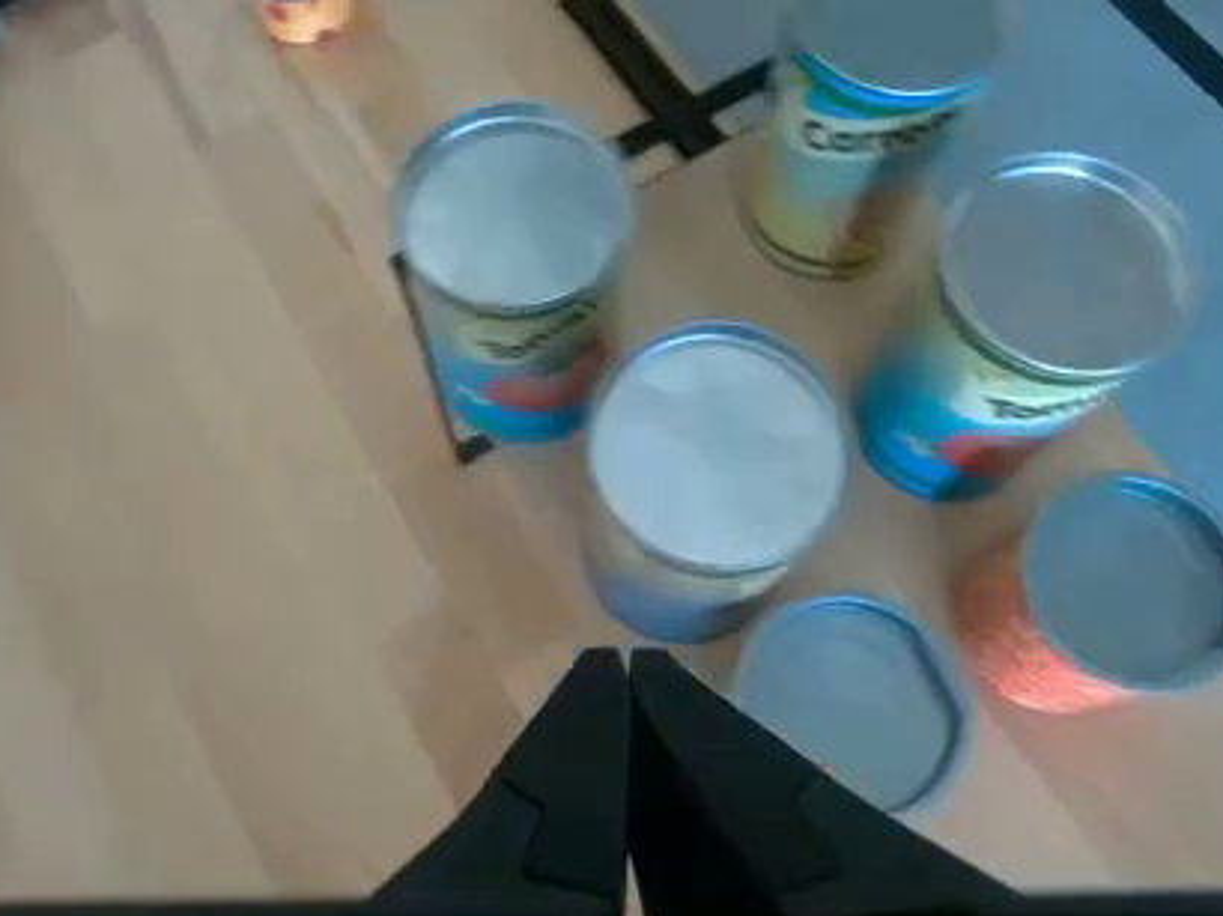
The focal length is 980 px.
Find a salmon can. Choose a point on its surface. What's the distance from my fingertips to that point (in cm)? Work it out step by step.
Where the fingertips would meet: pixel (640, 701), depth ≈ 10.9 cm
Salmon can: pixel (1108, 601), depth ≈ 27.0 cm
Forward = object depth - fingertip depth = 27.0 - 10.9 = 16.1 cm
Right of the fingertips ≈ 14.7 cm
Down from the fingertips ≈ 0.0 cm
Distance = √(forward² + right² + down²) = √(16.1² + 14.7² + 0.0²) = 21.8 cm
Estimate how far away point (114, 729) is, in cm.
47.6
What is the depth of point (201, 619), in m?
0.49
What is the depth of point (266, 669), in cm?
48.2
